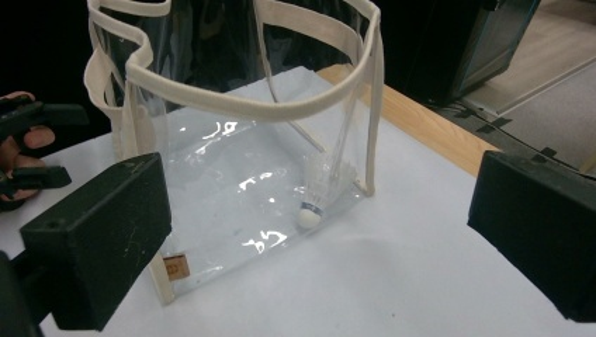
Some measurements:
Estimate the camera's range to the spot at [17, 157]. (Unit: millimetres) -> 342 millimetres
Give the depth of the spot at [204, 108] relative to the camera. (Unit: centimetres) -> 14.6 centimetres
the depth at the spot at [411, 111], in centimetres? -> 51.4 centimetres
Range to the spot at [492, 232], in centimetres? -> 8.4 centimetres
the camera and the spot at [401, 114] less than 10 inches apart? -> no
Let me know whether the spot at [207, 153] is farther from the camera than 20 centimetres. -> yes
